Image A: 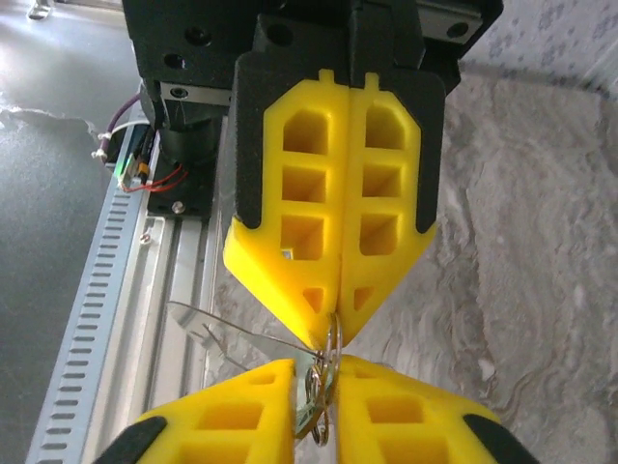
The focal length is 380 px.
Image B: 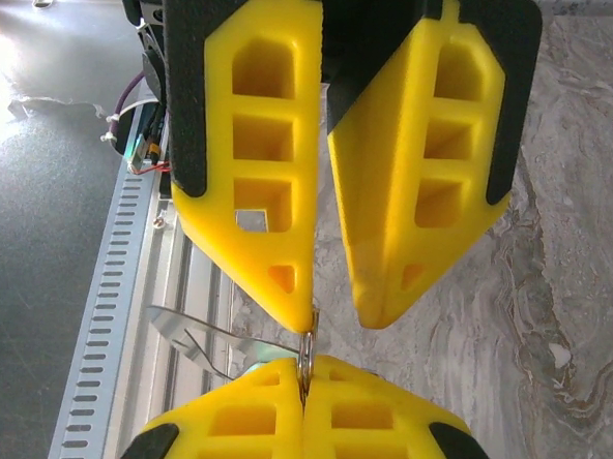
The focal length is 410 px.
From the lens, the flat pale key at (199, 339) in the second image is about 0.346 m away.
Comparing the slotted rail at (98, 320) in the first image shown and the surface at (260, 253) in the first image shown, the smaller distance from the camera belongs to the surface at (260, 253) in the first image shown.
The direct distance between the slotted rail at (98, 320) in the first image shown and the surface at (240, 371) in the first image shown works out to 0.146 m.
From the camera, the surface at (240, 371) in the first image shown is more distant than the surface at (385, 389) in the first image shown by 0.281 m.
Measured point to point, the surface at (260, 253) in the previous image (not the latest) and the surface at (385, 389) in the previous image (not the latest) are 0.038 m apart.
